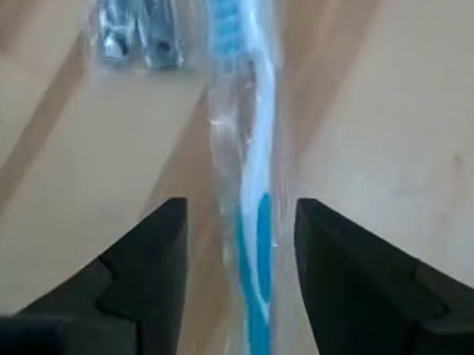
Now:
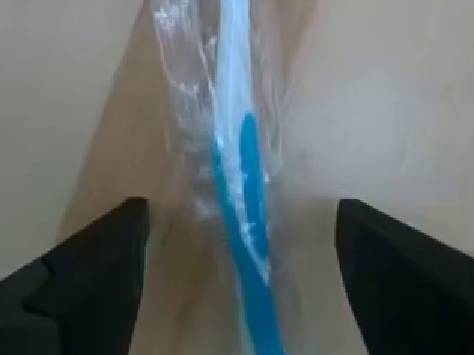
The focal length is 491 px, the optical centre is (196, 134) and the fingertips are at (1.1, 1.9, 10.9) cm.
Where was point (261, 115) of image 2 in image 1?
[274, 194]
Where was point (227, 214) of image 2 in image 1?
[244, 263]
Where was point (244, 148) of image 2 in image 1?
[261, 217]
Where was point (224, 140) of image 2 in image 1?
[247, 210]
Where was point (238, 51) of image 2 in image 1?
[264, 150]
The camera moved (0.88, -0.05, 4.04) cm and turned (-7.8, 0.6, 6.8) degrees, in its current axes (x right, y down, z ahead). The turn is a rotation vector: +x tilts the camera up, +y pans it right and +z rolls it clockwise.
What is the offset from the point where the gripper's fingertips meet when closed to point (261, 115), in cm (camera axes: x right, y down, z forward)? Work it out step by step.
Match in image 1: (274, 194)
Lens distortion: small, but the parallax is too slight for a reliable depth
Depth ≈ 11.3 cm
Right of the camera = (x - centre x) · depth / focal length = (261 - 196) · 11.3 / 491 = 1.5 cm
Down from the camera = (y - centre y) · depth / focal length = (115 - 134) · 11.3 / 491 = -0.4 cm
From the fingertips = (right, down, depth) - fingertips = (1.5, -0.4, 11.3) - (1.1, 1.9, 10.9) = (0.4, -2.3, 0.4) cm
Between the fingers? no
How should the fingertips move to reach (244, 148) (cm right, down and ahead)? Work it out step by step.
Match in image 1: (261, 217)
Lens distortion: small
With the camera's turn undone = (261, 217) rotated by (7.8, -0.6, -6.8) degrees = (260, 142)
Disparity in x = 260 - 244 = 16 px
Pixels from centre = 260 - 196 = 64 px
Depth = (focal length · move right - pixels from centre · move ahead) / disparity = (491 · 0.88 - 64 · 4.04) / 16 = (432.08 - 258.56) / 16 = 173.52 / 16 = 10.8 cm
Right of the camera = (x - centre x) · depth / focal length = (244 - 196) · 10.8 / 491 = 1.1 cm
Down from the camera = (y - centre y) · depth / focal length = (148 - 134) · 10.8 / 491 = 0.3 cm
From the fingertips = (right, down, depth) - fingertips = (1.1, 0.3, 10.8) - (1.1, 1.9, 10.9) = (0.0, -1.6, -0.1) cm
Between the fingers? maybe
